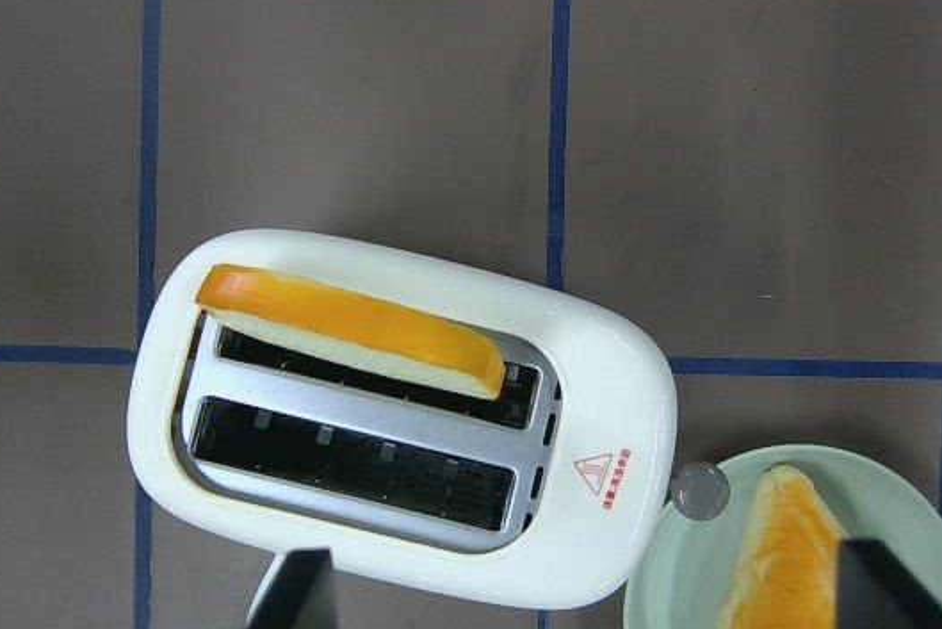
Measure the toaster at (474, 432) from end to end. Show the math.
Actual size: about 22.2 cm
Edge pixels: (138, 361), (669, 474)
Apparent size = sqrt((669 - 138)^2 + (474 - 361)^2) = 543 px
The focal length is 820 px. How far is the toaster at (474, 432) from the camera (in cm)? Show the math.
Depth = focal length * actual size / apparent size = 820 * 22.2 / 543 = 33.5 cm
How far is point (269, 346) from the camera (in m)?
0.342
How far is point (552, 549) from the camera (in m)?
0.330
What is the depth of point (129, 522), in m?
0.502
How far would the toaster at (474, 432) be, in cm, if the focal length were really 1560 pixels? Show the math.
Depth = focal length * actual size / apparent size = 1560 * 22.2 / 543 = 63.8 cm
